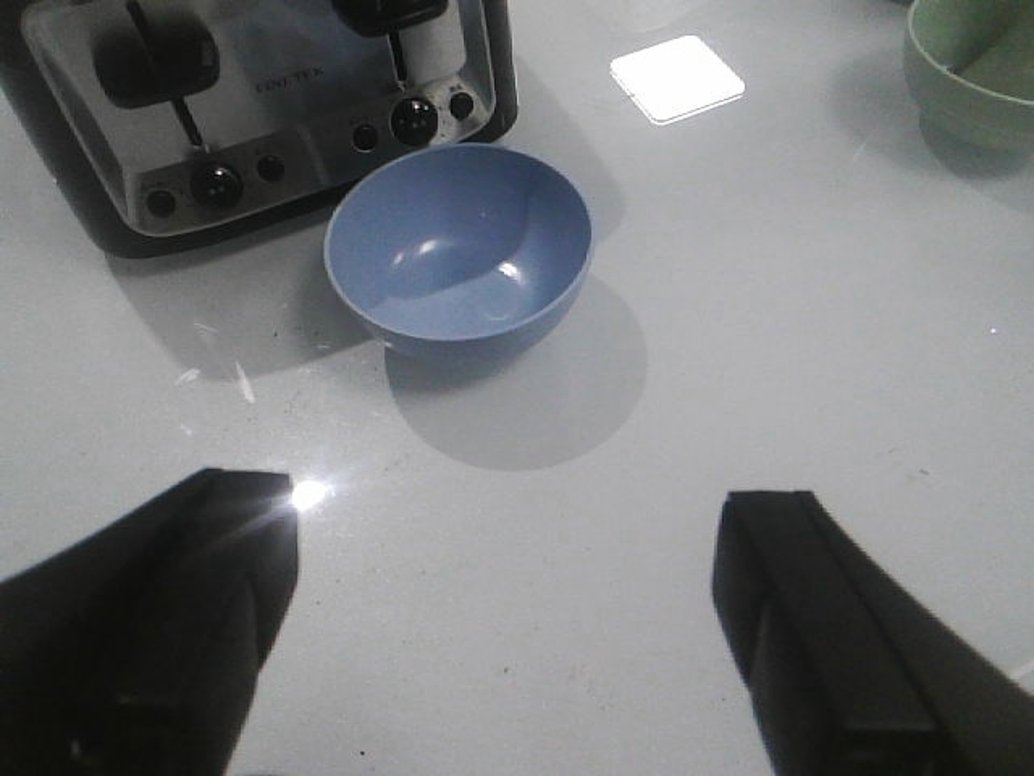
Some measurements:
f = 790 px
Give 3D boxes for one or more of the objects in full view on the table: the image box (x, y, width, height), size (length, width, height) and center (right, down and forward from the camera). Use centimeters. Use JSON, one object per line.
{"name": "blue bowl", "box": [325, 144, 266, 217], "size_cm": [13.2, 13.0, 5.8], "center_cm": [-2.8, -6.0, 41.2]}

